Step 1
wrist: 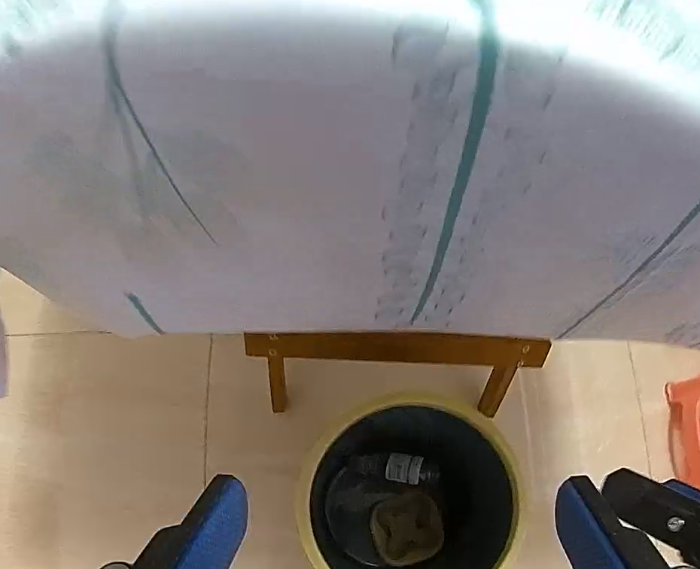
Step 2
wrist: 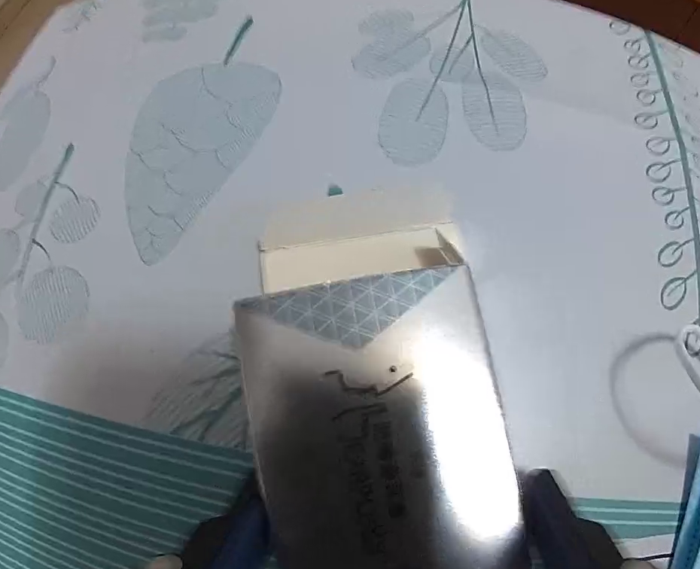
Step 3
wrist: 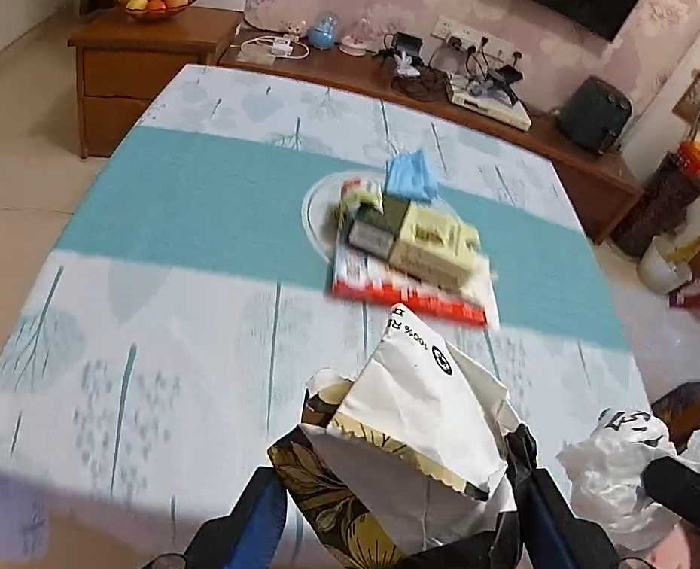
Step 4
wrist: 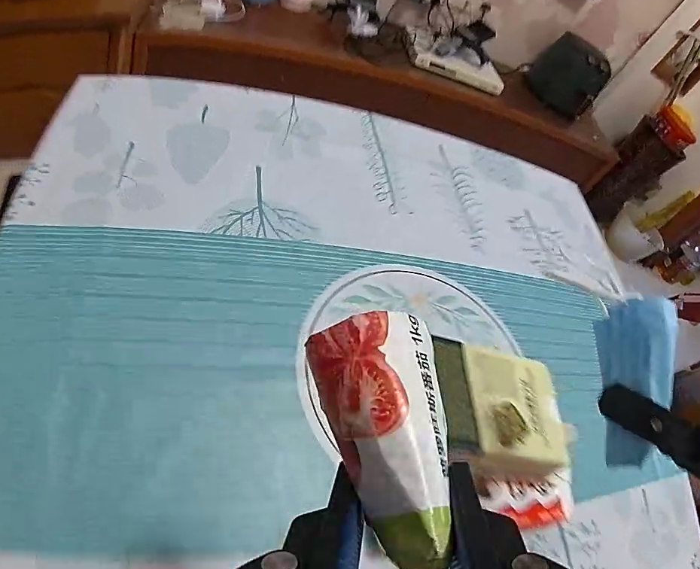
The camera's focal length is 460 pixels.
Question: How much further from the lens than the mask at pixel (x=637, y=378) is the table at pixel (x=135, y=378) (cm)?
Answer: ~6.6 cm

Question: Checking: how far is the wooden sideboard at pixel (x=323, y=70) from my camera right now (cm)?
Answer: ~122.4 cm

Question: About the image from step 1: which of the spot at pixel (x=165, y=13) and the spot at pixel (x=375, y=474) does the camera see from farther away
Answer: the spot at pixel (x=375, y=474)

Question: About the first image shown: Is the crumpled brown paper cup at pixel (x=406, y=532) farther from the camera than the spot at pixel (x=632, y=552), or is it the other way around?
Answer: the crumpled brown paper cup at pixel (x=406, y=532)

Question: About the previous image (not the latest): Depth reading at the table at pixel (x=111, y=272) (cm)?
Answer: ~38.5 cm

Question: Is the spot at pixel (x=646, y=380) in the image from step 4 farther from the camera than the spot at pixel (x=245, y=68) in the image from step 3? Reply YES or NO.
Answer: NO

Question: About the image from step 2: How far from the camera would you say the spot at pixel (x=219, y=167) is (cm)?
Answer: ~14.7 cm

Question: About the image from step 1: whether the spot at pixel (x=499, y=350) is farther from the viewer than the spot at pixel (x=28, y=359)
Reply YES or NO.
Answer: NO

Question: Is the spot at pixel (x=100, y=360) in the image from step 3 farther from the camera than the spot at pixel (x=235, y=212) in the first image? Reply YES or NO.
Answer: YES

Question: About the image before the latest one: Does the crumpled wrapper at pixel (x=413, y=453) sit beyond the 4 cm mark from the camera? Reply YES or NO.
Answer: YES

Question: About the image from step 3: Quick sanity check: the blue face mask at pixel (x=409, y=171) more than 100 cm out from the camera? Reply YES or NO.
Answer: NO

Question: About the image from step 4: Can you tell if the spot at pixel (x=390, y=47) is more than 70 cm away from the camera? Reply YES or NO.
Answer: YES

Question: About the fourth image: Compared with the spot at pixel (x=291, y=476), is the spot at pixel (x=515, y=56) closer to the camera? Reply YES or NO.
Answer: NO

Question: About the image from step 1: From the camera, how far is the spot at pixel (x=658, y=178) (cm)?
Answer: ~11.9 cm

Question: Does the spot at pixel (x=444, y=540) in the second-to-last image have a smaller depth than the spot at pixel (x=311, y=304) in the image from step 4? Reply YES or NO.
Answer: YES

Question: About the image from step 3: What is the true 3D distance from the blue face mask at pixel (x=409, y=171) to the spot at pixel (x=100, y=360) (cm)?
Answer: ~41.9 cm

